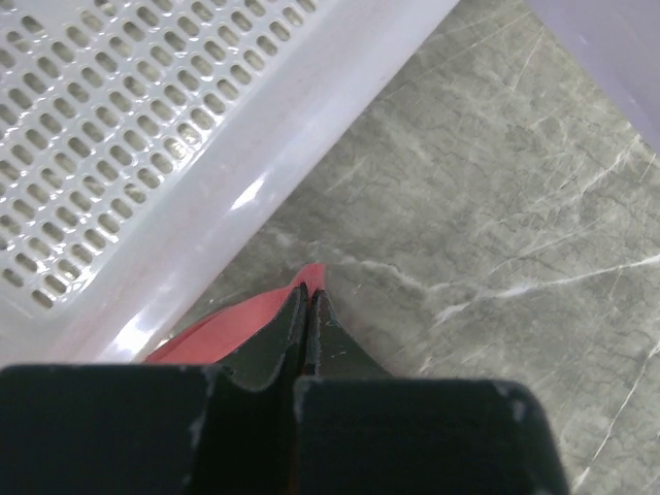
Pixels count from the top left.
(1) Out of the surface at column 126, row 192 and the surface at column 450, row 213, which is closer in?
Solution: The nearer one is the surface at column 126, row 192.
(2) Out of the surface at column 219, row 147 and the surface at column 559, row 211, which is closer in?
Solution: The nearer one is the surface at column 219, row 147.
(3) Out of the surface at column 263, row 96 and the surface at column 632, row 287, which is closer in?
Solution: The nearer one is the surface at column 263, row 96.
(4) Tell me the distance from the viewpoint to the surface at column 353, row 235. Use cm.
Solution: 21.5 centimetres, roughly.
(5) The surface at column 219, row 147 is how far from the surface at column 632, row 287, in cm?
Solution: Best guess: 25.3 centimetres.
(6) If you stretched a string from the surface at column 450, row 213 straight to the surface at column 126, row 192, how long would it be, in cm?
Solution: Close to 16.7 centimetres.
